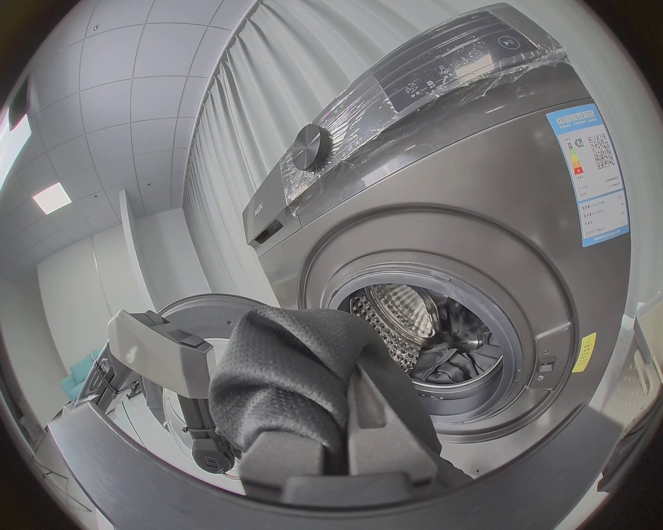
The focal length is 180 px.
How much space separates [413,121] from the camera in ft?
0.401

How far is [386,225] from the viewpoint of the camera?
0.640 feet

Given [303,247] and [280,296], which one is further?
[280,296]

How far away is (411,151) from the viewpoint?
137mm

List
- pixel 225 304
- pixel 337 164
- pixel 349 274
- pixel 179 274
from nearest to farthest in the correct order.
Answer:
pixel 337 164
pixel 349 274
pixel 225 304
pixel 179 274

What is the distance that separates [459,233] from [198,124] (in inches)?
120.92

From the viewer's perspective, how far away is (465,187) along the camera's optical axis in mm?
123

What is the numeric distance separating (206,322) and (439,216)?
400 millimetres

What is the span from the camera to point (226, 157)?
1.316m

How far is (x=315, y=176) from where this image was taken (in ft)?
0.685

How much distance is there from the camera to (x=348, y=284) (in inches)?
10.13

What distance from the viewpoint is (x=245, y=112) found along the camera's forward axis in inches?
38.05

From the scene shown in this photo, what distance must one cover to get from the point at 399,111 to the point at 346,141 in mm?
63

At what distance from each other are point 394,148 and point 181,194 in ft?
14.467

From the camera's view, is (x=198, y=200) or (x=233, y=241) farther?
(x=198, y=200)

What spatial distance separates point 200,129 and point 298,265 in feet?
8.972

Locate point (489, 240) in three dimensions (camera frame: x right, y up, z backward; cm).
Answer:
(14.2, 2.2, -12.9)

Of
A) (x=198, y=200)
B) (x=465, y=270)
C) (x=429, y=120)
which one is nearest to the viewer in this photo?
(x=429, y=120)

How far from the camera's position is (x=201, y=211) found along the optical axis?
2315mm

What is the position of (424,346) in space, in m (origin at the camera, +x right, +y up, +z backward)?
(0.303, -0.266, -0.515)

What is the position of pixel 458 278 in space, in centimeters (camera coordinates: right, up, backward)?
(12.9, -1.4, -16.0)

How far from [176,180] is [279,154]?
10.154 feet

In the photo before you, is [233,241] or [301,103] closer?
[301,103]
